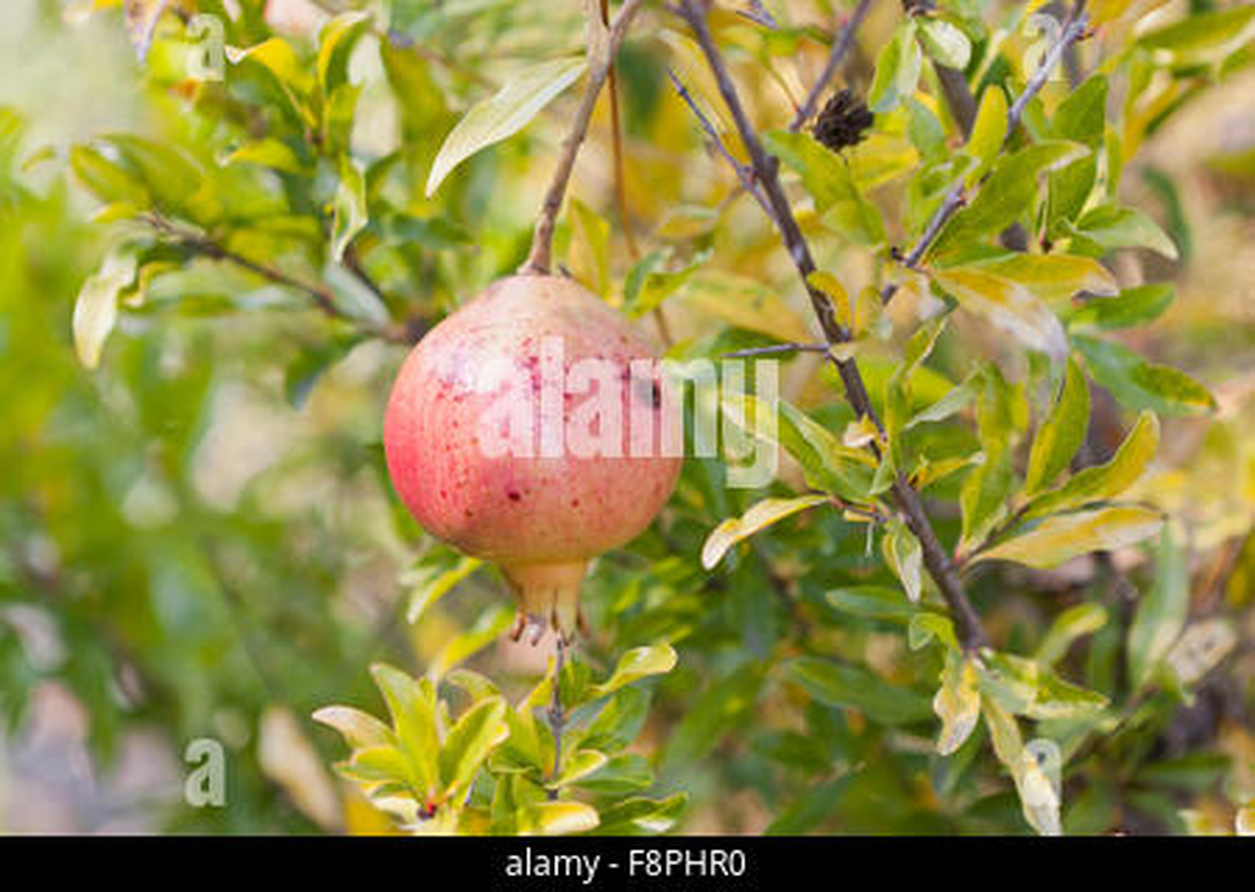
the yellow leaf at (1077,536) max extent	5.1 cm
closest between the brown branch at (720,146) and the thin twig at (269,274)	The brown branch
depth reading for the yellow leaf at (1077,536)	52.4 cm
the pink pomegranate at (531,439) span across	6.7 cm
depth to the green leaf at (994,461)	52.6 cm
